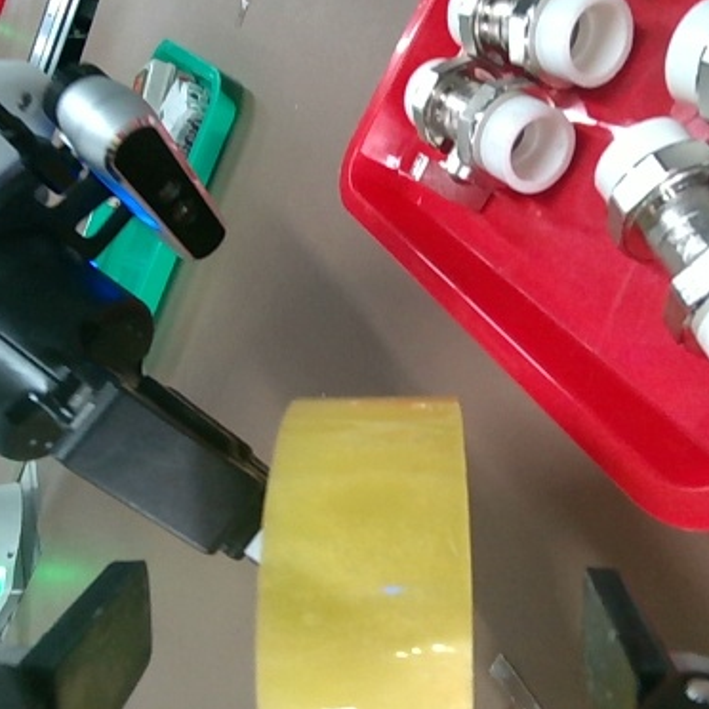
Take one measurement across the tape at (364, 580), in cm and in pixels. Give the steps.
Actual size ≈ 4.9 cm
Opposite edges: (258, 584), (471, 584)
Size in the image = 471 − 258 = 213 px
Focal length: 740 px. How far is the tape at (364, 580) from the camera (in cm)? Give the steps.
Depth = focal length × actual size ÷ size in the image = 740 × 4.9 ÷ 213 = 17.0 cm
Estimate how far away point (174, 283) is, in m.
0.730
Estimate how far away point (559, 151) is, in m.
0.346
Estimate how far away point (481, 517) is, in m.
0.354
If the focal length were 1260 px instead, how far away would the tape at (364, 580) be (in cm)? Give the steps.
Depth = focal length × actual size ÷ size in the image = 1260 × 4.9 ÷ 213 = 29.0 cm
